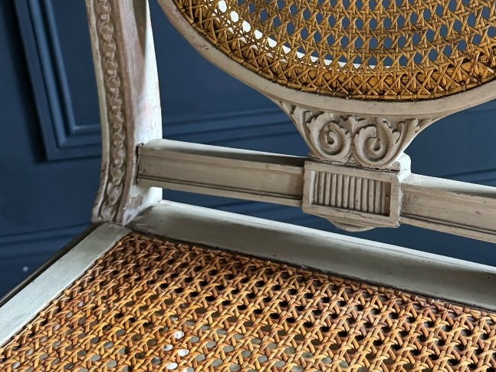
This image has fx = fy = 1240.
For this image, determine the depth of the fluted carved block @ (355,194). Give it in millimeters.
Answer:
around 1012 mm
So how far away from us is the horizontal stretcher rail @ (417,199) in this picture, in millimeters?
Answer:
around 1000 mm
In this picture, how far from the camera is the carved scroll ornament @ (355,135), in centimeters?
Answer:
around 100.4 cm
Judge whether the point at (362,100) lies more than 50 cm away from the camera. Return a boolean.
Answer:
true
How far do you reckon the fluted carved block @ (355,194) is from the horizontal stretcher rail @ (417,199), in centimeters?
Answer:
around 5.2 cm
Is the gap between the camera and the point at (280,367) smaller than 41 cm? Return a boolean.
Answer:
false
